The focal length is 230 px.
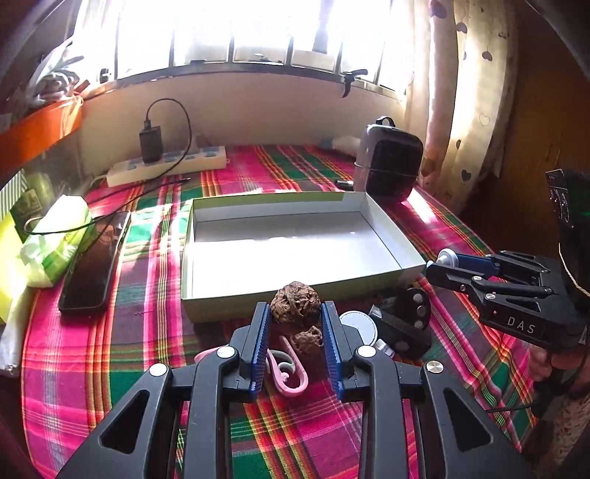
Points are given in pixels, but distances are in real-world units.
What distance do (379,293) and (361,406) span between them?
12.0cm

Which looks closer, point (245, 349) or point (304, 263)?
point (245, 349)

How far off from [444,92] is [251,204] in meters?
0.511

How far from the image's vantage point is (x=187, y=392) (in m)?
0.061

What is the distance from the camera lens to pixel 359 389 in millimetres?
62

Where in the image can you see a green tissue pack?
(55,235)

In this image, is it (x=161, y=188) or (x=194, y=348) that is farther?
(x=161, y=188)

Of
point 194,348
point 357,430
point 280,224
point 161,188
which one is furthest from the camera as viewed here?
point 161,188

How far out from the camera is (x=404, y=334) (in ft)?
0.537

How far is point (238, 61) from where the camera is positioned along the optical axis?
0.377 metres

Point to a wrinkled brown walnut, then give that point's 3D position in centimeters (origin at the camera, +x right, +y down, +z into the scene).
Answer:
(295, 300), at (0.0, 2.6, 11.8)

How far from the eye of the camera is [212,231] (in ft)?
0.857

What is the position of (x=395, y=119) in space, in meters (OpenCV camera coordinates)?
(0.323, -0.421, 0.594)

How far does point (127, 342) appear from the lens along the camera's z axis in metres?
0.147

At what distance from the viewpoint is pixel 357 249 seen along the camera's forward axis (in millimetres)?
273

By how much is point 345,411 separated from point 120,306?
0.221 m

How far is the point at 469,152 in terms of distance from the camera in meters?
0.645

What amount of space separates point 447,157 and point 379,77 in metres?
0.431

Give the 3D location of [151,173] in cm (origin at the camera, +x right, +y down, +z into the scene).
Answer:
(-27.3, -14.6, 35.1)
